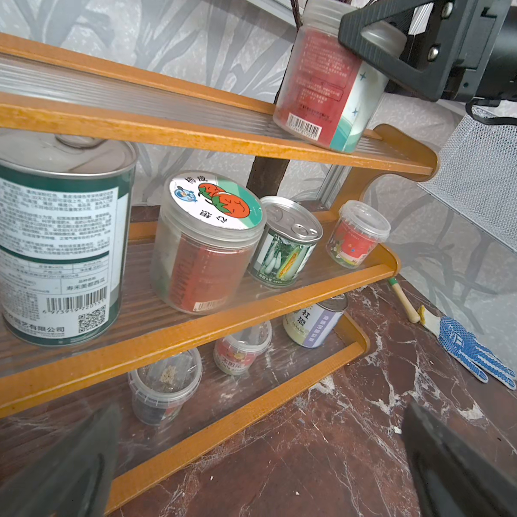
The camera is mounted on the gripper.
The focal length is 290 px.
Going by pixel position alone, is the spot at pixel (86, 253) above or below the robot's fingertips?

Above

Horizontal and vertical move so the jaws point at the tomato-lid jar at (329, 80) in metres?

0.055 m right; 0.101 m up

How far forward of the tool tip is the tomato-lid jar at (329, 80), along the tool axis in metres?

About 0.193 m

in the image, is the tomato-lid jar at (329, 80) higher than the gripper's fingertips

Yes

